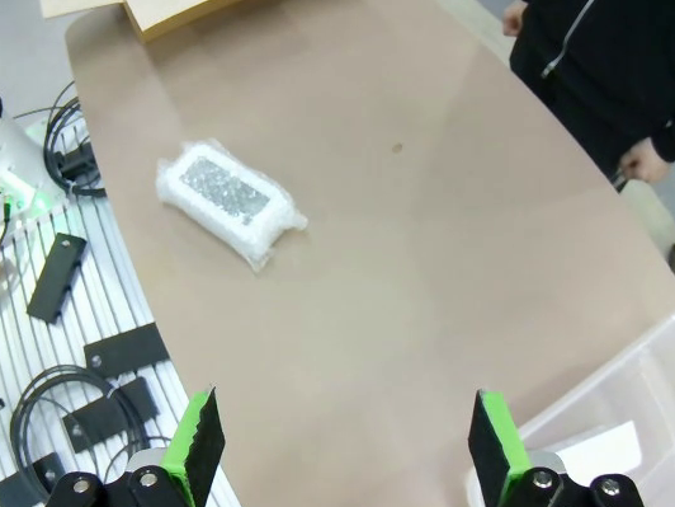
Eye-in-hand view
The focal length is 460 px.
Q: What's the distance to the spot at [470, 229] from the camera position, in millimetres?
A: 485 mm.
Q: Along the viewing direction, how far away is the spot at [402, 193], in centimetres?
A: 49.9 cm.
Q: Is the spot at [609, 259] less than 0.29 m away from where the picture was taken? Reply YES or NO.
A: NO.
